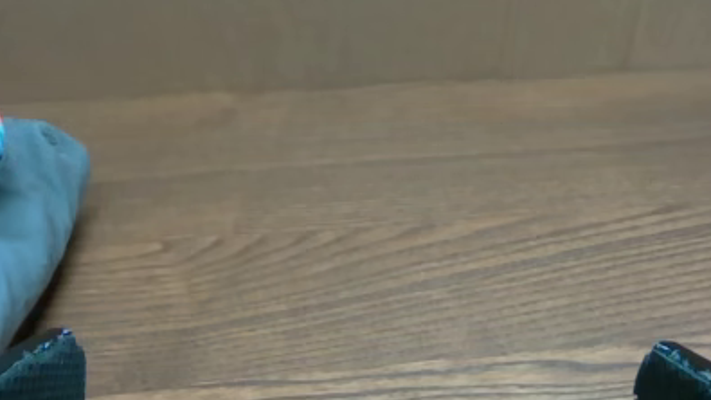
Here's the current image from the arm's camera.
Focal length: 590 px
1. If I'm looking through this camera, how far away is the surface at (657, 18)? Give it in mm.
609 millimetres
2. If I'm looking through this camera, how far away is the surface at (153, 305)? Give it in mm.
350 millimetres
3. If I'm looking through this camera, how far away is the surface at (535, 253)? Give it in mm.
383 millimetres
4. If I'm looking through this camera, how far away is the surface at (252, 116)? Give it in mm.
559 millimetres
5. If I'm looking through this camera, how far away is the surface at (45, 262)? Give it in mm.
323 millimetres
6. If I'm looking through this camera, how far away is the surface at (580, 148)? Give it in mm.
496 millimetres
